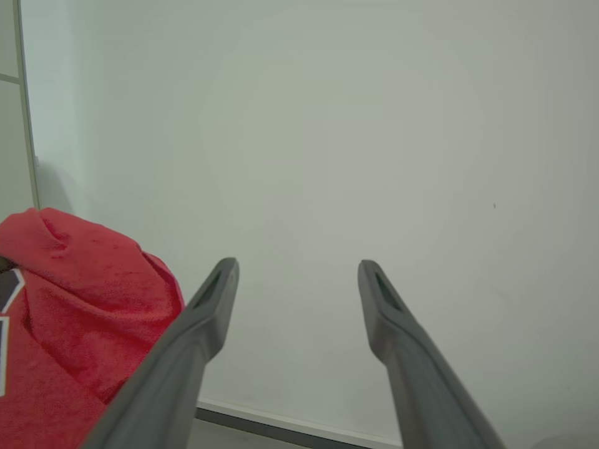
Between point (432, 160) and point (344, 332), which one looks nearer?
point (432, 160)

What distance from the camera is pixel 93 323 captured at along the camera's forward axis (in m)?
0.197

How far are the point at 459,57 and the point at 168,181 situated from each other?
655 millimetres

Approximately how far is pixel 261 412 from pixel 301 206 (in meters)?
0.540

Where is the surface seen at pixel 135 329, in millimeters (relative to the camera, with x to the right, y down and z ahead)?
(-116, 74, 207)

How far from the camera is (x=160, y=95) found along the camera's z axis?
724mm

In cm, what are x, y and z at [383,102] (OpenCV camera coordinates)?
(15.1, -22.2, 57.2)

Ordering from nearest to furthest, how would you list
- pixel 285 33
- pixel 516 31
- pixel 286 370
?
1. pixel 516 31
2. pixel 285 33
3. pixel 286 370

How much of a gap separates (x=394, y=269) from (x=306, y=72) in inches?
16.56

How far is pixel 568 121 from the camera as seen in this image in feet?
1.576

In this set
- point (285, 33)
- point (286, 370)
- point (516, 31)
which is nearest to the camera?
point (516, 31)

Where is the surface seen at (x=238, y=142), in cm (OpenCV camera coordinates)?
(-13.6, -17.7, 67.8)

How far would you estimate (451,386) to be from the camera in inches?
2.45

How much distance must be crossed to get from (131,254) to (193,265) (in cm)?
56.6

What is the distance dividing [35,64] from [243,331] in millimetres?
891

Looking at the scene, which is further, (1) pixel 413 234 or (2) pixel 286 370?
(2) pixel 286 370

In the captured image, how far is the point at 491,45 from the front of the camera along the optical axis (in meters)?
0.505

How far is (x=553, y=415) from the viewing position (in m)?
0.529

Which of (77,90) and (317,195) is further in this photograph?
(77,90)

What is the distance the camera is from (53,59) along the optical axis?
0.812 m

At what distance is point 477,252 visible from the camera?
21.48 inches

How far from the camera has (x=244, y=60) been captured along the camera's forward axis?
0.647m

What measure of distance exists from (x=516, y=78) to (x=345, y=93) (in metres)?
0.283
